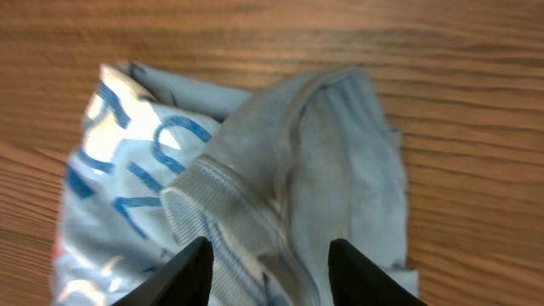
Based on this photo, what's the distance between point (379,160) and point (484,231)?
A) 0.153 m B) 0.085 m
B
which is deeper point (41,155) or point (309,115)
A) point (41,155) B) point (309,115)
A
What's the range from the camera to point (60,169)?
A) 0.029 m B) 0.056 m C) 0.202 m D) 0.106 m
C
